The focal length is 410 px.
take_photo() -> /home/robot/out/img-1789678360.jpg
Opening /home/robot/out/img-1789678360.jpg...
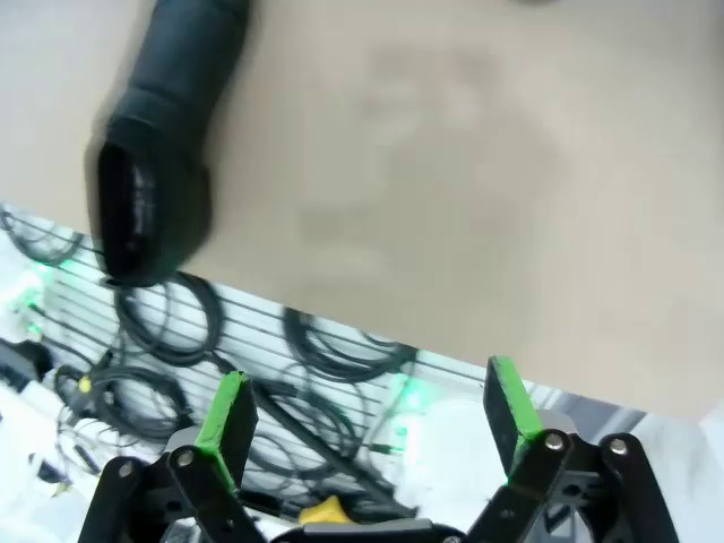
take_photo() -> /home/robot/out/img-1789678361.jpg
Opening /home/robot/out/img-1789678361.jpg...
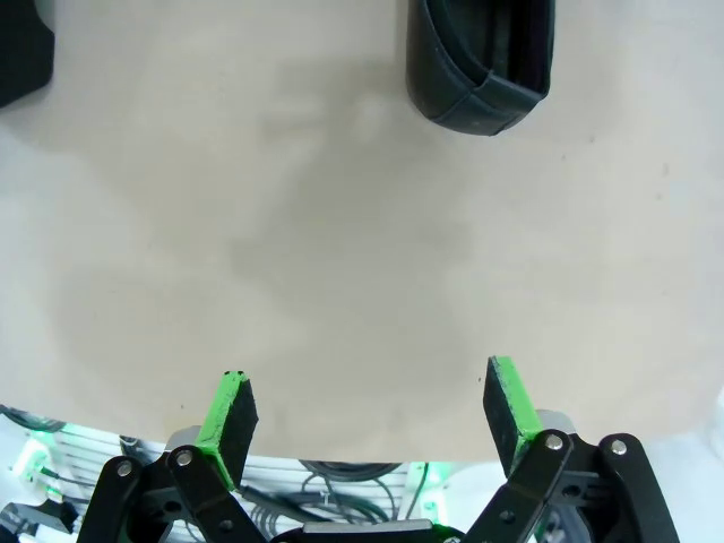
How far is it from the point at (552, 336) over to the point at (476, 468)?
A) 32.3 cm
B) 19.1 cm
A
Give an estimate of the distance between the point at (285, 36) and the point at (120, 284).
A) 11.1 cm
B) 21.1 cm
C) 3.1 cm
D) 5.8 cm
B
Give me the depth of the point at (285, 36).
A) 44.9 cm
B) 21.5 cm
B
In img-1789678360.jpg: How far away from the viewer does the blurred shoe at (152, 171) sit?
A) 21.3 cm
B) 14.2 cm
A
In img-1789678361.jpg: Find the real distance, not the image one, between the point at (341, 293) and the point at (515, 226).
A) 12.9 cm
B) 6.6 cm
A
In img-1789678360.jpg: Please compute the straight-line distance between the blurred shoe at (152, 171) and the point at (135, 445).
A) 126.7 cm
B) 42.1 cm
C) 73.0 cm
C
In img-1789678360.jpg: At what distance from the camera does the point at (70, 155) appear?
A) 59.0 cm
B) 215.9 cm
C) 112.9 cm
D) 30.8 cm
D
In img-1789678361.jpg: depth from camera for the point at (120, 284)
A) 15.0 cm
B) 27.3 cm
B
